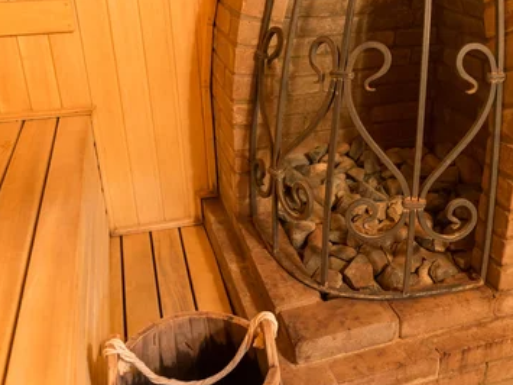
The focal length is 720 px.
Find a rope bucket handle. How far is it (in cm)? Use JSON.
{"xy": [195, 384], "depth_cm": 141.2}
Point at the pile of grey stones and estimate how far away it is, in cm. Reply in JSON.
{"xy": [389, 209], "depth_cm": 194.8}
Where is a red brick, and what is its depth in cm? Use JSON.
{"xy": [383, 368], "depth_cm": 155.2}
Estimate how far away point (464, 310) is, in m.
1.628
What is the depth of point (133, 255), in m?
2.201
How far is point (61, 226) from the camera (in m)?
1.511
